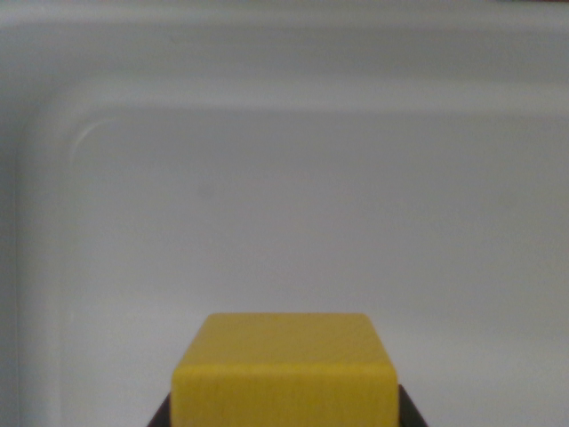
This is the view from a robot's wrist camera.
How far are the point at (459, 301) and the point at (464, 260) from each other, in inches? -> Straight line: 1.4in.
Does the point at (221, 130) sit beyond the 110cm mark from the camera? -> no
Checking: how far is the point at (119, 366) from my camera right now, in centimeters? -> Somewhere near 46.4cm.
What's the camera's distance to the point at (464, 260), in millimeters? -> The point at (464, 260) sits about 447mm away.
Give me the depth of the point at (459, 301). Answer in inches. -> That's 17.7in.
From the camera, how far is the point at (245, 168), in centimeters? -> 44.4cm, roughly.
